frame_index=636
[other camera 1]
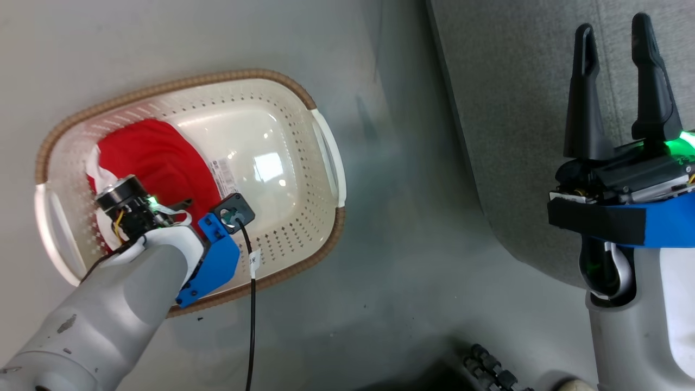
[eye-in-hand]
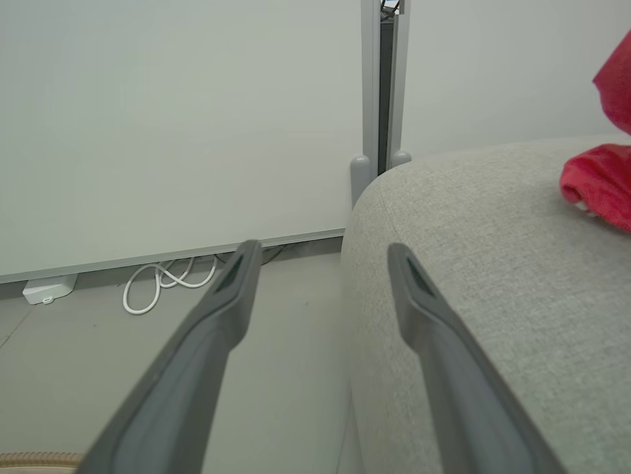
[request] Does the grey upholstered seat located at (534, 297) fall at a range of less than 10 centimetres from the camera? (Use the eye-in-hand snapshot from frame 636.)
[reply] No.
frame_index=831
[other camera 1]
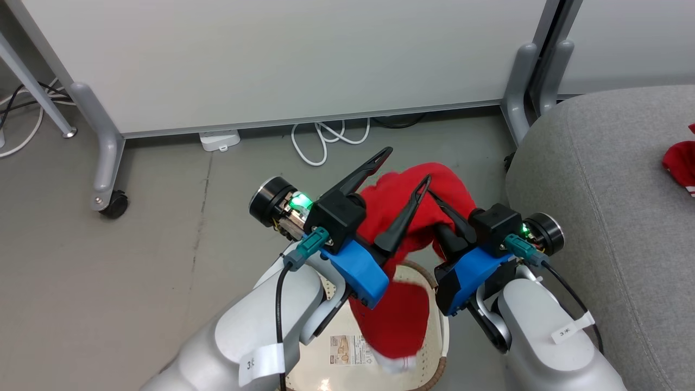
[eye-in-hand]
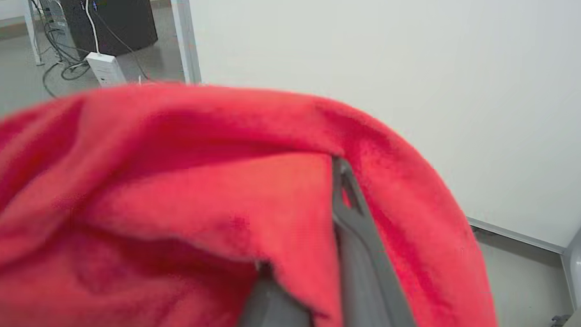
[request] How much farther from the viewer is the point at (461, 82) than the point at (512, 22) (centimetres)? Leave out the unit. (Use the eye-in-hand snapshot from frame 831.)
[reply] 8.7
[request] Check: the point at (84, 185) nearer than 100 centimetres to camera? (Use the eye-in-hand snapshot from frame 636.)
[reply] Yes.
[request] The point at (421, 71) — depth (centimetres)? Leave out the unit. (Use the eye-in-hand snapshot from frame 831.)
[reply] 56.2
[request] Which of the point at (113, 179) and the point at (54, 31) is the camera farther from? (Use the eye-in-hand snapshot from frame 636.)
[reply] point at (113, 179)
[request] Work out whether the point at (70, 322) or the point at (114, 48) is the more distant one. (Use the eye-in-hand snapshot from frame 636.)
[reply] point at (70, 322)
